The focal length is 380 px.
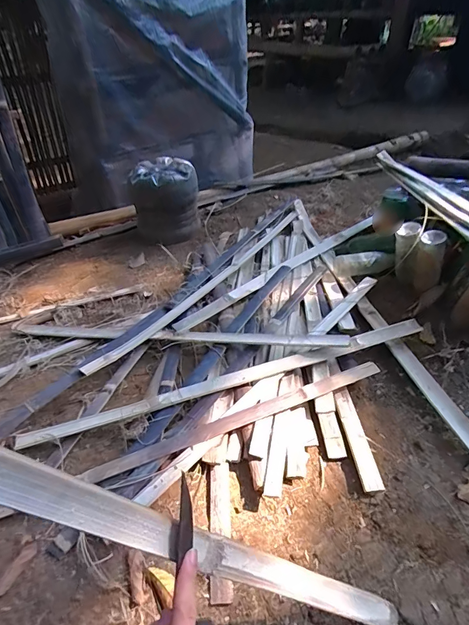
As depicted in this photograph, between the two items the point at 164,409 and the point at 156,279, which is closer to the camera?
the point at 164,409

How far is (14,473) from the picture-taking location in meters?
0.237

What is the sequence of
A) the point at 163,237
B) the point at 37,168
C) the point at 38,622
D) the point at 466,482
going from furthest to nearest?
the point at 37,168
the point at 163,237
the point at 466,482
the point at 38,622

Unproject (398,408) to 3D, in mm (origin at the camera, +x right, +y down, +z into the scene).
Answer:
(337, 201, 793)

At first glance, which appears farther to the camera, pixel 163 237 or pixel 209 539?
pixel 163 237

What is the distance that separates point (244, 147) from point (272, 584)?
1.985 meters

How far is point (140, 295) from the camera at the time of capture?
1.186 metres

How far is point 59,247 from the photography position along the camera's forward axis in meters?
1.410

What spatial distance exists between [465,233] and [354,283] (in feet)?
0.950

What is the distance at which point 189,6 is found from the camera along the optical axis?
1625 millimetres

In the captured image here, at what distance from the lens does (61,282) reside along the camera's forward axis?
50.72 inches

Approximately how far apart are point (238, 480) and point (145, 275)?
822 millimetres

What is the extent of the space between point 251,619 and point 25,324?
94.7cm

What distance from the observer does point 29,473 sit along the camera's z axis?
244 mm

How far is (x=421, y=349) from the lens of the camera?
3.026ft

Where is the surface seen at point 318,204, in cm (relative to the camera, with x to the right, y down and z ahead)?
(35.8, -46.0, 172.5)

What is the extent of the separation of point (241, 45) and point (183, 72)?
0.951ft

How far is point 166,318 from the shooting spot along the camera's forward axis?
1003mm

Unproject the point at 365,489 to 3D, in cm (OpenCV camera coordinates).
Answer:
(21.9, 29.8, 62.9)

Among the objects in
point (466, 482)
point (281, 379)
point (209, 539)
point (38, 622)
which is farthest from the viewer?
point (281, 379)

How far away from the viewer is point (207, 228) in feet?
5.003

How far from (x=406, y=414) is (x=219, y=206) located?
121.8 cm

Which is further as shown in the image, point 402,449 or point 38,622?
point 402,449
